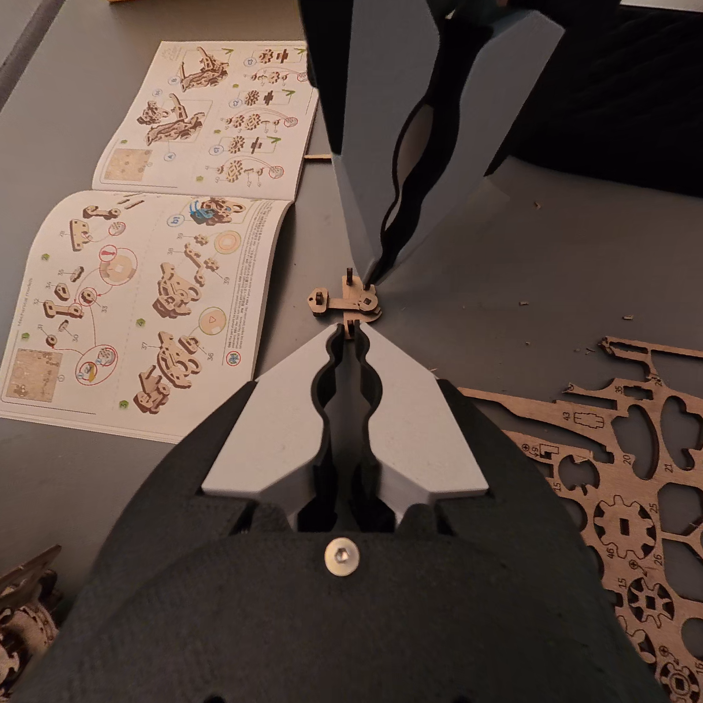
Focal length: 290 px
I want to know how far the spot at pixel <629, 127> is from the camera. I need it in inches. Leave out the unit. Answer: 6.3
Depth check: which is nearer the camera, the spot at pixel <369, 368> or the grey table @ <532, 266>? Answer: spot at pixel <369, 368>
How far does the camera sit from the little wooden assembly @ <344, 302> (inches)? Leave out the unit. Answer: 6.2
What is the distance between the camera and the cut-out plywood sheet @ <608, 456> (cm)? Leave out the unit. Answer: 13.1
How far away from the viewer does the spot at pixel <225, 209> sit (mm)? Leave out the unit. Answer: 172
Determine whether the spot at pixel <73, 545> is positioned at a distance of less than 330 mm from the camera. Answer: yes
